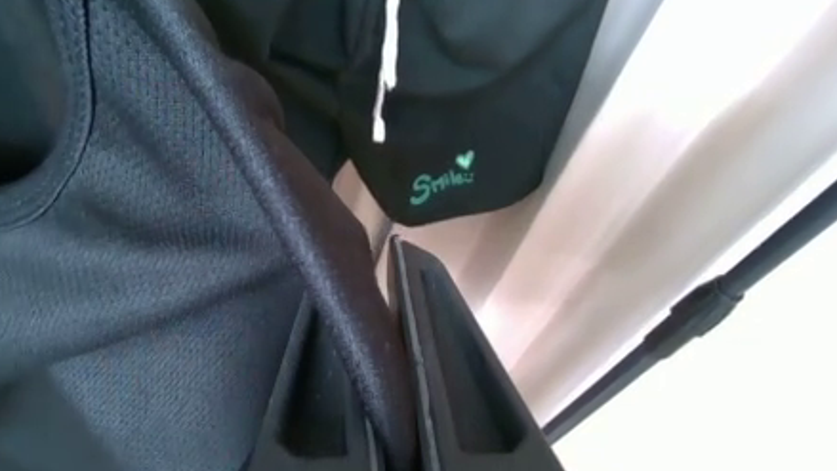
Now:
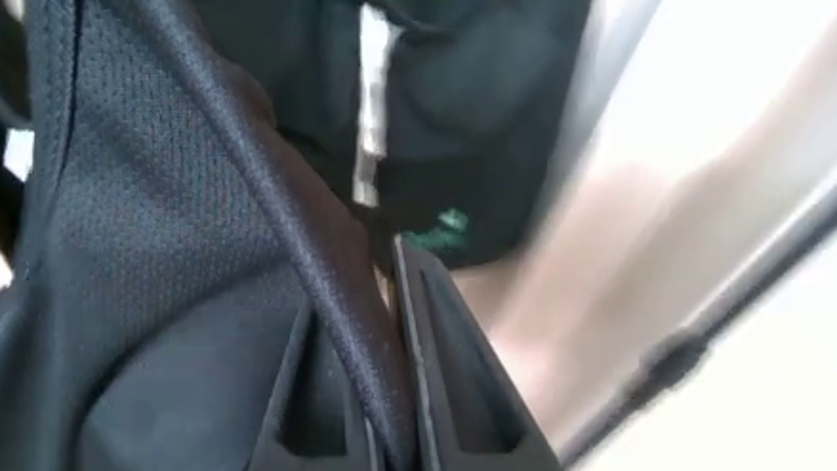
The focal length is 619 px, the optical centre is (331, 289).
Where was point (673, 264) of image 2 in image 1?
[697, 207]
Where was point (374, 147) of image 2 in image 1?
[393, 79]
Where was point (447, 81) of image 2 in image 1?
[474, 5]
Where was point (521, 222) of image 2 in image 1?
[538, 163]
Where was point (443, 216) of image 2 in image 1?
[458, 158]
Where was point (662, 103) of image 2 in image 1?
[698, 35]
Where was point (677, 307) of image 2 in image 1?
[703, 250]
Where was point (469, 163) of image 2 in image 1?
[491, 98]
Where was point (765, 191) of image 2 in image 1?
[804, 129]
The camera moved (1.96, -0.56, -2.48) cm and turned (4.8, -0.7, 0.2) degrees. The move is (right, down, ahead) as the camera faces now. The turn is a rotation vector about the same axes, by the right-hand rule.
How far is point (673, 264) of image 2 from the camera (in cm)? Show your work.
Same point in image 1: (697, 207)
Lens distortion: small
Without the rotation = (697, 207) rotated by (-4.8, 0.7, -0.2) degrees = (704, 258)
Shift in x = 704 - 673 = 31 px
Pixels from centre = 704 - 331 = 373 px
Depth = (focal length × move right - pixels from centre × move ahead) / shift = (619 × 1.96 - 373 × (-2.48)) / 31 = (1213.24 - (-925.04)) / 31 = 2138.28 / 31 = 69.0 cm
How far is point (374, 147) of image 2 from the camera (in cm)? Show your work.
Same point in image 1: (393, 79)
Lens distortion: small
Without the rotation = (393, 79) rotated by (-4.8, 0.7, -0.2) degrees = (398, 135)
Shift in x = 398 - 374 = 24 px
Pixels from centre = 398 - 331 = 67 px
Depth = (focal length × move right - pixels from centre × move ahead) / shift = (619 × 1.96 - 67 × (-2.48)) / 24 = (1213.24 - (-166.16)) / 24 = 1379.4 / 24 = 57.5 cm
